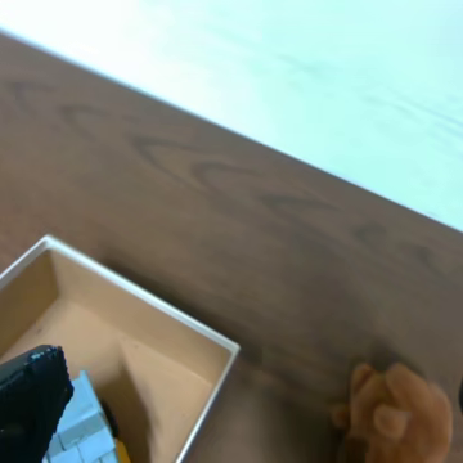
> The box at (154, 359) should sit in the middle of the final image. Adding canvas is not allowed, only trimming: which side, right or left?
Right
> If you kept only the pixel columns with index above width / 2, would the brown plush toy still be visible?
Yes
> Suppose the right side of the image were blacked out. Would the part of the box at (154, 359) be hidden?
No
